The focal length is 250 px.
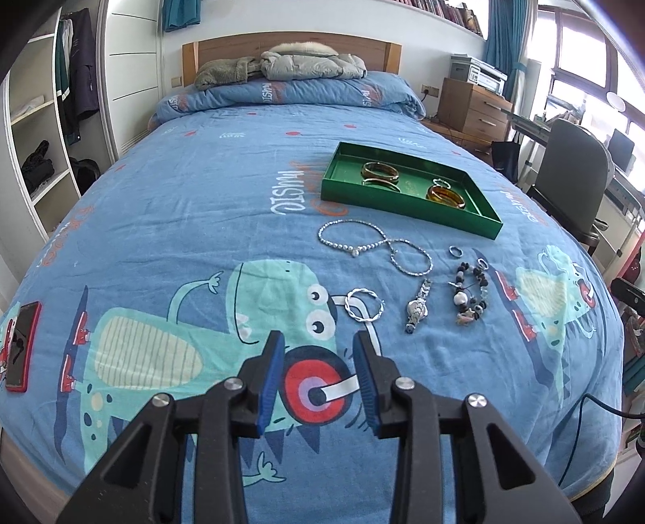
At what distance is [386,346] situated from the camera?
0.22 m

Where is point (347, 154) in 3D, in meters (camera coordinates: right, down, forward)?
(0.062, -0.257, 0.501)

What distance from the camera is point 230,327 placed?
0.22 metres

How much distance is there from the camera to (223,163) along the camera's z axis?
461 mm

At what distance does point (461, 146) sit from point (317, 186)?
1751 mm

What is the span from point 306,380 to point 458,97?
6.985 feet

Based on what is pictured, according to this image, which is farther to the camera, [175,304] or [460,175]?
[460,175]

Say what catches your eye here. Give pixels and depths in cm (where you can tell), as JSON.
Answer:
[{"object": "twisted silver bangle", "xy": [363, 310]}, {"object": "watch", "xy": [418, 310], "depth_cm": 23.9}, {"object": "green tray", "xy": [406, 207], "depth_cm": 33.9}, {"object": "beaded bracelet", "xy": [469, 298]}, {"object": "pearl necklace", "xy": [350, 239]}, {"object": "red phone", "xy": [22, 346]}]

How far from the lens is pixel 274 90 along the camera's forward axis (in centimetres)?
101.9

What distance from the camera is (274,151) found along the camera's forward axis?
1.664 feet

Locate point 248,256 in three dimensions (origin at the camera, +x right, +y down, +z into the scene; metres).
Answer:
(-0.081, -0.018, 0.276)

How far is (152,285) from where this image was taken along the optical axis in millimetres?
239

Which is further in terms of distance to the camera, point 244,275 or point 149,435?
point 244,275

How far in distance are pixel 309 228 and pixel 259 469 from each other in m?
0.27

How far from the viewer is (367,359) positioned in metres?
0.09

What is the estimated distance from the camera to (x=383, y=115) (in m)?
1.05

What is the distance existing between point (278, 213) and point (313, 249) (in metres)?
0.08

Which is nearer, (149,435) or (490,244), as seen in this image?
(149,435)
